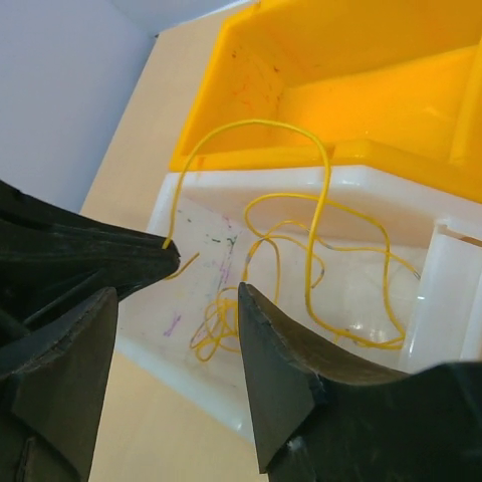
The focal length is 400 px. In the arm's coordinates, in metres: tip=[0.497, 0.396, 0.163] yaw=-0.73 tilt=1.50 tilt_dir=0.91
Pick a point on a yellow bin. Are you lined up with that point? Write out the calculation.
Yellow bin: at (400, 82)
Spot straight below the gripper: (337, 362)
Error right in the picture ~ 0.088 m
Error up in the picture ~ 0.152 m
Picture right, in the arm's axes = (cos(yaw), sin(yaw)) = (cos(-0.73), sin(-0.73)) = (0.745, -0.667)
Picture up, in the arm's axes = (-sin(yaw), cos(yaw)) = (0.667, 0.745)
Move = error right * picture right + error up * picture up = 0.088 * (0.745, -0.667) + 0.152 * (0.667, 0.745) = (0.167, 0.055) m
Target = tip + move = (0.497, 0.396) + (0.167, 0.055) = (0.664, 0.451) m
Distance to move = sqrt(0.167**2 + 0.055**2) = 0.176 m
Lined up (within 0.02 m)? 0.176 >= 0.02, so no
